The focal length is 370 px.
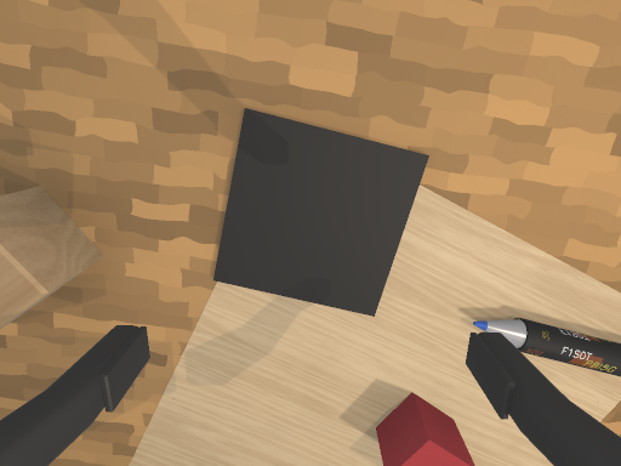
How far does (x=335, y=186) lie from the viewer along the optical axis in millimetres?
181

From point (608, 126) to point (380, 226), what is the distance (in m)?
0.118

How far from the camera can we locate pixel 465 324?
208 millimetres

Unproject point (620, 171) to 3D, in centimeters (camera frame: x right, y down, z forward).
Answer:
(15.4, -3.0, 18.2)

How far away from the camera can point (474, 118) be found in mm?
174

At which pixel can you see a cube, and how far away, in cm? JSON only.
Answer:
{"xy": [421, 437], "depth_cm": 19.5}

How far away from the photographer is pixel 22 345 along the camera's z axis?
0.214 metres

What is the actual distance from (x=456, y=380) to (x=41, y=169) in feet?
0.837

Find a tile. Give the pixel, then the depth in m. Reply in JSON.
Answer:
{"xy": [315, 212], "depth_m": 0.185}

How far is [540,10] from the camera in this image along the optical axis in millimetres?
160

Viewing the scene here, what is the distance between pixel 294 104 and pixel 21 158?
0.451 ft

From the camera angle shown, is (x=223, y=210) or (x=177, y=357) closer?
(x=223, y=210)

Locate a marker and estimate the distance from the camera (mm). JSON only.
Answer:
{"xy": [558, 344], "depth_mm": 192}

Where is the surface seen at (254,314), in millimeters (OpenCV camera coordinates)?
(-32, 46, 207)

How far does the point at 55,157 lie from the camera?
181mm

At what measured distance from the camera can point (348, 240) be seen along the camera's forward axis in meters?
0.190

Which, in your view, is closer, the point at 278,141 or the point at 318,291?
the point at 278,141

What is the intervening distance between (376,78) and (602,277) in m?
0.163

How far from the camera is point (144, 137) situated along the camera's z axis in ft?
0.583

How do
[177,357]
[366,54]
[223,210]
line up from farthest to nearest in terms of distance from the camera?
[177,357] > [223,210] > [366,54]
